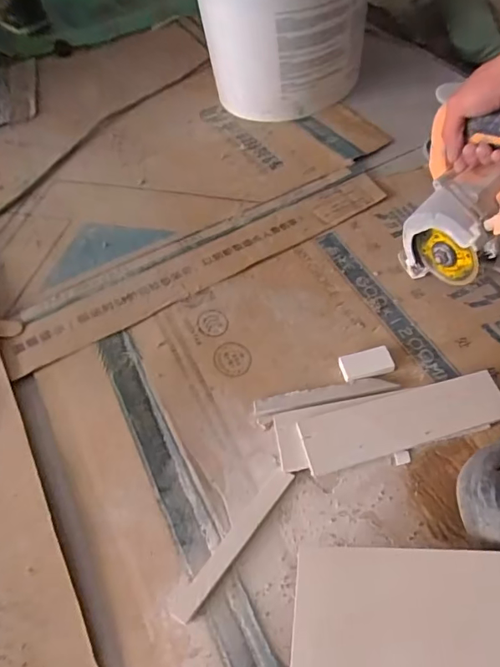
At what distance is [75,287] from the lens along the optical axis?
2.269ft

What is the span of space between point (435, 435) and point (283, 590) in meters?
0.218

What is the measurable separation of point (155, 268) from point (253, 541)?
0.392 m

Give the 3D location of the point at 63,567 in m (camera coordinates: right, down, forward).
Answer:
(-0.163, 0.217, 0.471)

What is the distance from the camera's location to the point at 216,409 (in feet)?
1.833

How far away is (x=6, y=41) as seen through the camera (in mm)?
1155

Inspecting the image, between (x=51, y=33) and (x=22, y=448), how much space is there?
100.2 centimetres

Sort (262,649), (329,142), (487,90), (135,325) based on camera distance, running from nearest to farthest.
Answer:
(262,649), (487,90), (135,325), (329,142)

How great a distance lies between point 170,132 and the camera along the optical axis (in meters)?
0.892

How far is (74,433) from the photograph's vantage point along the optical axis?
557 mm

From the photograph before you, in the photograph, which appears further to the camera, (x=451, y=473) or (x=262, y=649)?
(x=451, y=473)

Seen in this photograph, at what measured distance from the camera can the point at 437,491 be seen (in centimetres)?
46.5

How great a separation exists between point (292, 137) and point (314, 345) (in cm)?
47.5

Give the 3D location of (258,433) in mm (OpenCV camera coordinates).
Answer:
(16, 113, 532)

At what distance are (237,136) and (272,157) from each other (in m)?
0.091

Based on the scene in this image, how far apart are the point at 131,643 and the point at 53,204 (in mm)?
626

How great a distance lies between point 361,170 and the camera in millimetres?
794

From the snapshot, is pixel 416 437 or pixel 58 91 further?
pixel 58 91

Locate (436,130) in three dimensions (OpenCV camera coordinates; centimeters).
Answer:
(22.5, -23.9, 53.8)

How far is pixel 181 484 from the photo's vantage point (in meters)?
0.506

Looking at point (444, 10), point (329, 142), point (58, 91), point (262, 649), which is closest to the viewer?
point (262, 649)

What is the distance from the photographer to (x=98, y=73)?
1.048m
